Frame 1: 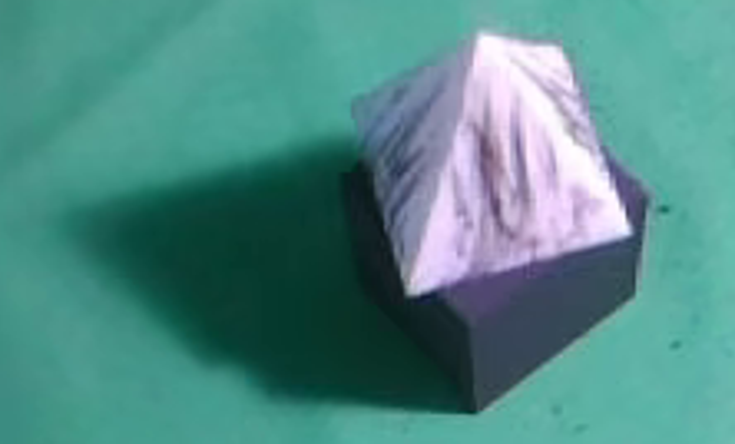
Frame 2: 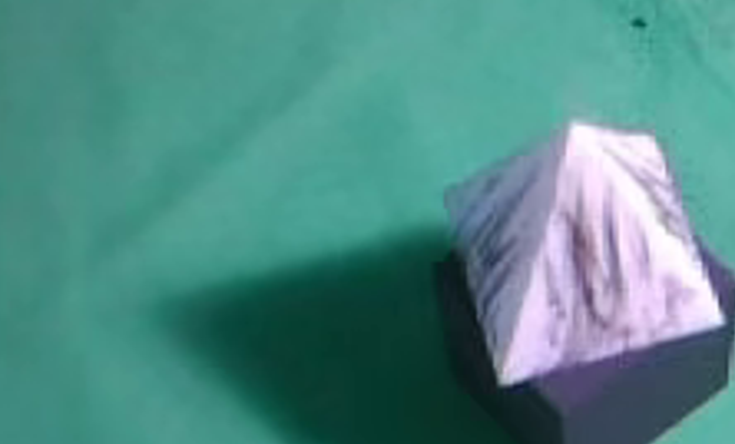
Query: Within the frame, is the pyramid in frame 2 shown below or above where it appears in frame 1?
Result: Below
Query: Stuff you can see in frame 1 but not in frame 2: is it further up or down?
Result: Down
